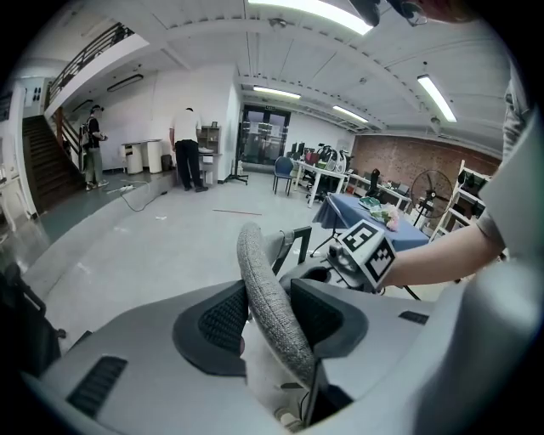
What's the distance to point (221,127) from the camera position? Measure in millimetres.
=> 2265 millimetres
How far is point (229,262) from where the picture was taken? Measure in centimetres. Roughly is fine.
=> 101 centimetres
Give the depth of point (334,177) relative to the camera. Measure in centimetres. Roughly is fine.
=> 223 centimetres
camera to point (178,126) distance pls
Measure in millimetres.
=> 1632 millimetres
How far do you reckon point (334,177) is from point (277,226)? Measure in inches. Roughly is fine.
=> 62 inches
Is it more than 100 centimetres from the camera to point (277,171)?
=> Yes
